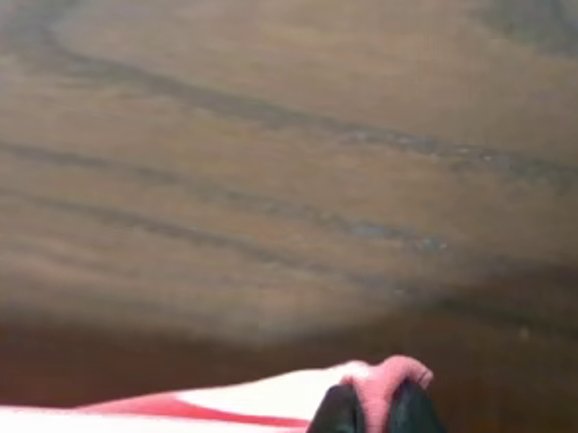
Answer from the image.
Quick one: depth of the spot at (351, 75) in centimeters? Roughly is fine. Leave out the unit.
14
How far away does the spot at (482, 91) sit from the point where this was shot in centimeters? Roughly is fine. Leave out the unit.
12
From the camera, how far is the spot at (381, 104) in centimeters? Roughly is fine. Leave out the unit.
13
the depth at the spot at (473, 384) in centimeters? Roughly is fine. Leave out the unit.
11
